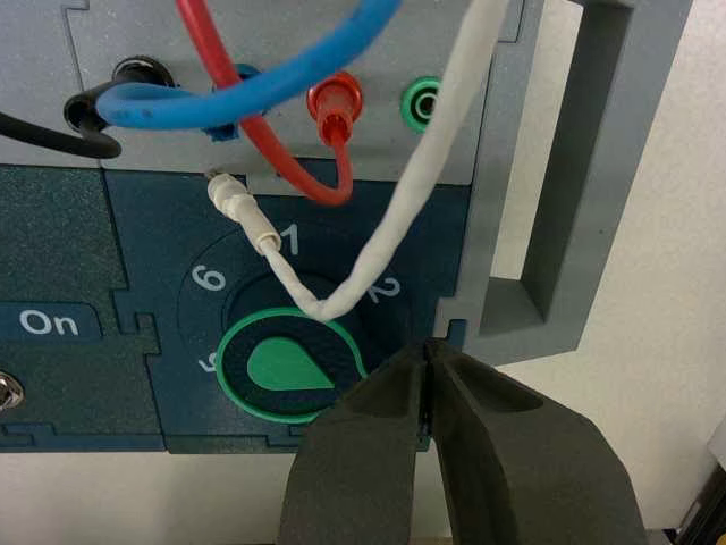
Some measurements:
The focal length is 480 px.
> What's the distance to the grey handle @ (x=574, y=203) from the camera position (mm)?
140 millimetres
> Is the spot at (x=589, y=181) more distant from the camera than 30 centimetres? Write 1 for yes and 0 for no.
0
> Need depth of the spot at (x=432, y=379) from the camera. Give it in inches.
4.8 inches
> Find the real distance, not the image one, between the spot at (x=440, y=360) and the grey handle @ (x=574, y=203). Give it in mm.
65 millimetres
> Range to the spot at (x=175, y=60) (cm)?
11.7 centimetres
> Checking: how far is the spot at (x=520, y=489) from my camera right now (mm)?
69 millimetres
